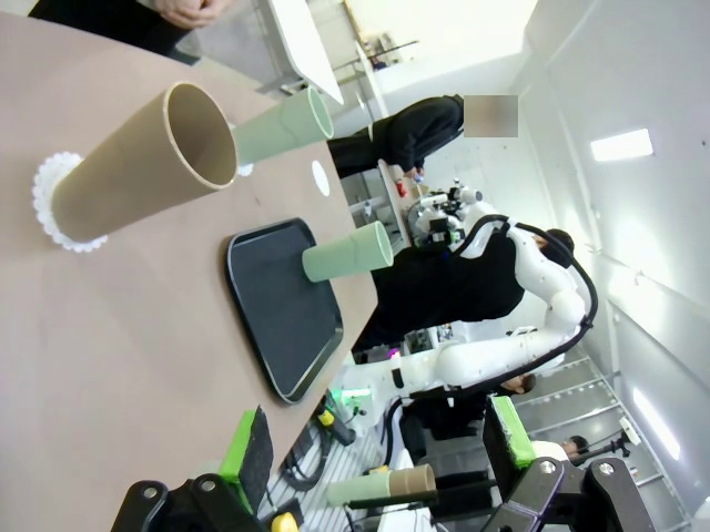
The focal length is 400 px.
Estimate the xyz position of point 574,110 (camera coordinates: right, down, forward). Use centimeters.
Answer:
(218.0, -159.8, 334.3)

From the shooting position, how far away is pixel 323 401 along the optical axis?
93.5 centimetres

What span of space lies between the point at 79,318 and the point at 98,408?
0.077 m

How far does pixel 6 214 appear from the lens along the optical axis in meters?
0.233

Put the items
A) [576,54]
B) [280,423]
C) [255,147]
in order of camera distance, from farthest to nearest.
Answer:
1. [576,54]
2. [255,147]
3. [280,423]

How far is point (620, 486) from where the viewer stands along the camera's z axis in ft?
0.229

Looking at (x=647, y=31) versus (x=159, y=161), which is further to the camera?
(x=647, y=31)

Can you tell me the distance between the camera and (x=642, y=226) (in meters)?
2.777

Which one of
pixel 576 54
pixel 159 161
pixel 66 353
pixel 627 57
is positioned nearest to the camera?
pixel 159 161

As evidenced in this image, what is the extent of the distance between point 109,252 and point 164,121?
180mm

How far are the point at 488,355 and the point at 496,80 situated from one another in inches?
165.96

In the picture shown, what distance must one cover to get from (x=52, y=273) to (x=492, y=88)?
16.383 feet

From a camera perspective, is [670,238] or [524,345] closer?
[524,345]

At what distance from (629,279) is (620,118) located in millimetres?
1495

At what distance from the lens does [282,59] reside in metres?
1.212

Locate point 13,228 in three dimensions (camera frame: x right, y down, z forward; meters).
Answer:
(-0.267, -0.035, 0.239)

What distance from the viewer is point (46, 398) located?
0.767 ft

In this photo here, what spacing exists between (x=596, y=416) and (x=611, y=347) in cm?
79.3

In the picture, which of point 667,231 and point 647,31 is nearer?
point 647,31

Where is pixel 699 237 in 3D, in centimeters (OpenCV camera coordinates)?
(239.0, -24.2, 203.8)

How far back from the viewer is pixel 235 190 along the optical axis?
60.5 centimetres

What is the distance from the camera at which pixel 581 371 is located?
425.0 cm

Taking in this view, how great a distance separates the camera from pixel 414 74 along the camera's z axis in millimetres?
3682
